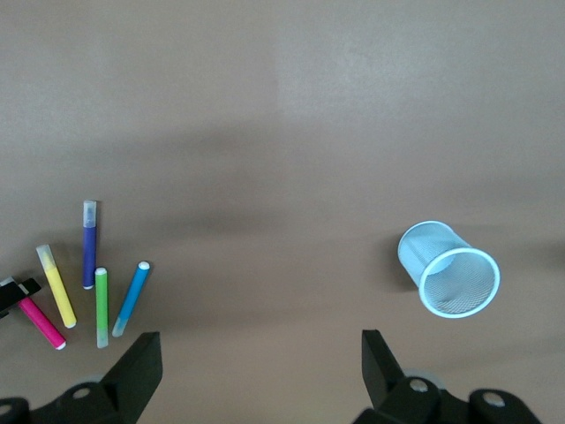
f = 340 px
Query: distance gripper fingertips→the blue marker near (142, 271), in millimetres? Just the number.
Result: 366
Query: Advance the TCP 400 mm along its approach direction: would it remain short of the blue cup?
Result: nope
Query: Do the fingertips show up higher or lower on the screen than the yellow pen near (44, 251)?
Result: lower
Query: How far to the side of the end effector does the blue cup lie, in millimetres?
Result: 238 right
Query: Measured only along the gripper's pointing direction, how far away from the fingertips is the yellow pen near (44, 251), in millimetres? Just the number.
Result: 312
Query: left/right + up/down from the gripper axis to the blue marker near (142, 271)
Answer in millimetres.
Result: 185 left / 58 down
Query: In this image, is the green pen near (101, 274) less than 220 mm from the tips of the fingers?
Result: nope
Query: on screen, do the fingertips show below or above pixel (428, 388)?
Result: above
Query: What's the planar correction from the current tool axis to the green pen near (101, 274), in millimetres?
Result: 245 left / 63 down
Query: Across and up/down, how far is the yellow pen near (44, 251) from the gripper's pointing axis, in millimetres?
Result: 322 left / 29 down
